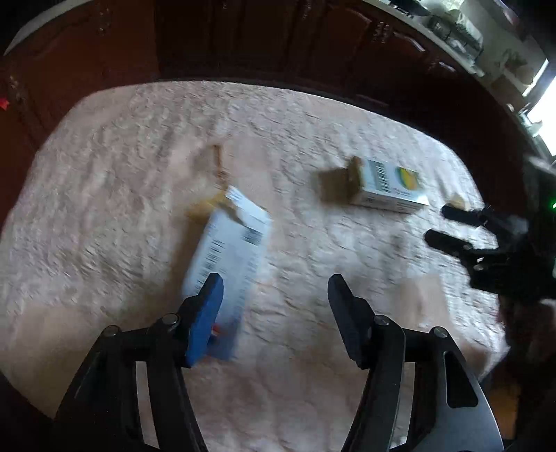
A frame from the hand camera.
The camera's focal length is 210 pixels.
Input: What's the front-to-back distance from the long box at (229, 257) to the short box at (389, 188), relative to the camera?
A. 0.4 inches
B. 0.9 inches
C. 0.2 inches
D. 1.8 inches
Output: D
Input: Is the bench at (104, 156) less than 5 inches from the camera?
A. Yes
B. No
Output: B
Input: How far apart are the spot at (350, 293) and the short box at (389, 188) in real space, point to point?
A. 10.6 inches
B. 3.7 inches
C. 6.3 inches
D. 2.2 inches
Output: C
Input: Let me check the distance from the long box at (229, 257) to the bench at (104, 156).
A. 8.1 inches
B. 1.7 inches
C. 3.7 inches
Output: A
Input: Between the spot at (384, 72) and the spot at (350, 293), which is nearer the lens?
A. the spot at (350, 293)
B. the spot at (384, 72)
Output: A
